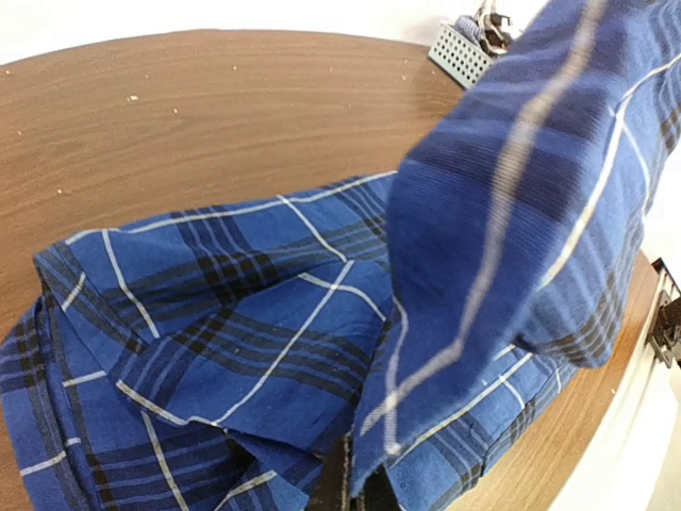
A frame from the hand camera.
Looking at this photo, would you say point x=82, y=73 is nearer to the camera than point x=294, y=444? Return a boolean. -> false
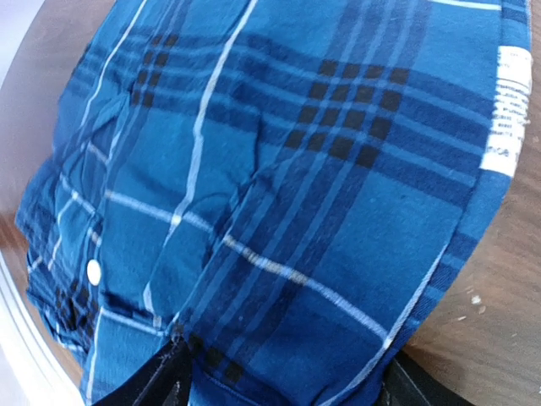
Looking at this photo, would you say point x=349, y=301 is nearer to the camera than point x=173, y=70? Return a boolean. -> true
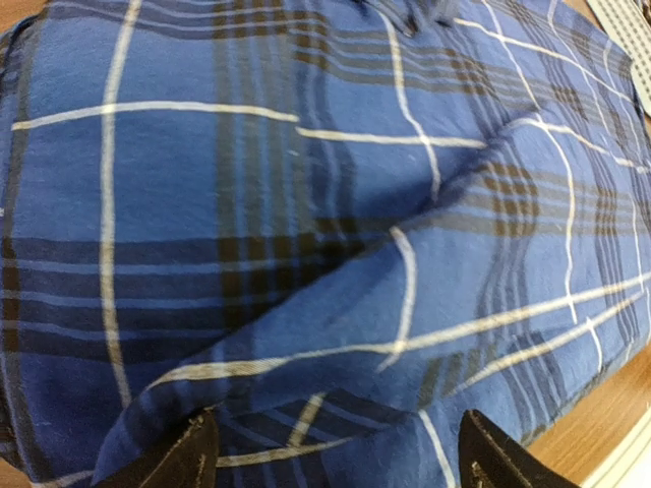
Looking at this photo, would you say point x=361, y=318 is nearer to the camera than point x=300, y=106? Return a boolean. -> true
